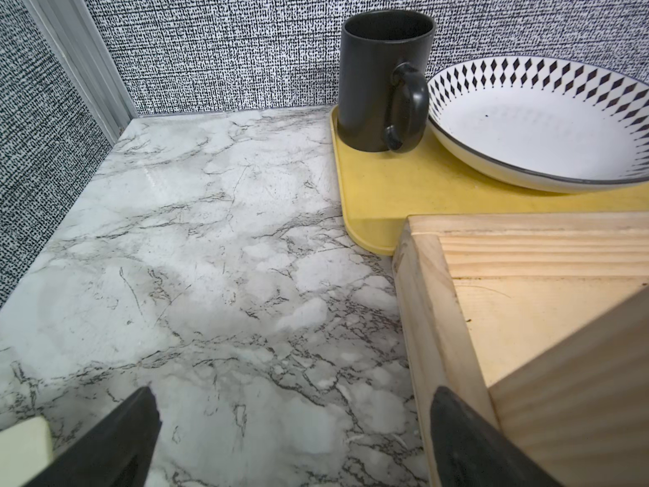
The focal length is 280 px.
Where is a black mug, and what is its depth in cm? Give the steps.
Location: (377, 117)
Endpoints: (339, 78), (426, 83)
Size in pixels = √((426 - 339)² + (83 - 78)²) = 87 px
Actual size ≈ 7.9 cm
Distance from the camera = focal length · actual size / size in pixels = 280 · 7.9 / 87 = 25.4 cm
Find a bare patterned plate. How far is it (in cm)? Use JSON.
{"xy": [553, 124], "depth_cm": 28.1}
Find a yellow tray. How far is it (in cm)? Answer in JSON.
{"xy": [419, 182], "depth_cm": 25.6}
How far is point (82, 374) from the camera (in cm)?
18.3
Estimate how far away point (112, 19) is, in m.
0.361
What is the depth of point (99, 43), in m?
0.373
